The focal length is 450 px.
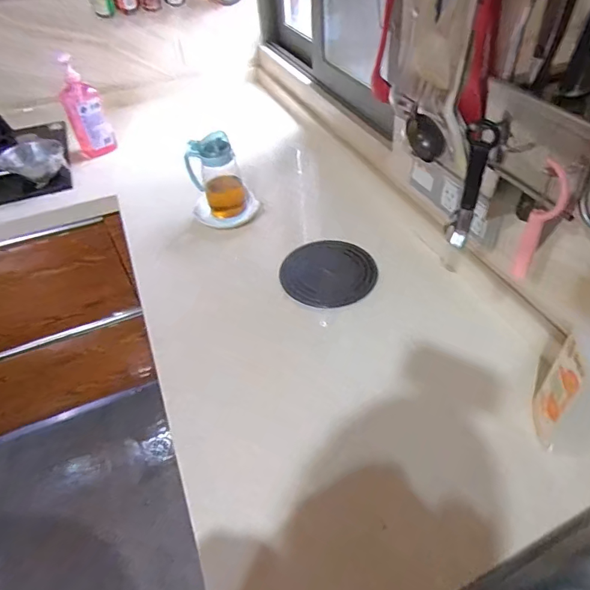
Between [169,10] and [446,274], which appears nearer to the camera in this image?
[446,274]

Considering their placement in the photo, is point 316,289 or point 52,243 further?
point 52,243

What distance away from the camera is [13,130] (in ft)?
4.163

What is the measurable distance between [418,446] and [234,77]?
1.471 metres

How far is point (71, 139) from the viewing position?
1340 mm

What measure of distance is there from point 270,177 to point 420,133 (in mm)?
560

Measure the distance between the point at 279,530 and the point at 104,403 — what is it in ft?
4.027

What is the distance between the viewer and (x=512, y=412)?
633 millimetres

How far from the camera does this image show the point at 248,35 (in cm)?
147.8

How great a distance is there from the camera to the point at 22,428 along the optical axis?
153.9cm

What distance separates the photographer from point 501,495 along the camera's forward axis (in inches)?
22.11

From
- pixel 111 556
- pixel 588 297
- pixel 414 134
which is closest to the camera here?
pixel 588 297

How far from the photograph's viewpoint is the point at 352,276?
0.847 meters

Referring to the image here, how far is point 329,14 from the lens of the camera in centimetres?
111.0

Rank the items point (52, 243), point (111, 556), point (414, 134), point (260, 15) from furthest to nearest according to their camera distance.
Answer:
point (260, 15)
point (111, 556)
point (52, 243)
point (414, 134)

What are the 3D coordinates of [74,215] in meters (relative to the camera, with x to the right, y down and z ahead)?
(-0.545, -0.199, 1.146)

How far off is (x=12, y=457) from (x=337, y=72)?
1526mm

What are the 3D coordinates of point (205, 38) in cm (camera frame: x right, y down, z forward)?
(-29.3, -84.9, 145.5)

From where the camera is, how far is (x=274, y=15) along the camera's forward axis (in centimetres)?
143.6

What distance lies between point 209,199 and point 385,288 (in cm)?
43.8

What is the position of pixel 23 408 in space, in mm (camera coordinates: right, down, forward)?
(-860, 359, 1514)

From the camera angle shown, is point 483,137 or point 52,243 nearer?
point 483,137

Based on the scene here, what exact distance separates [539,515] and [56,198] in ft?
3.939
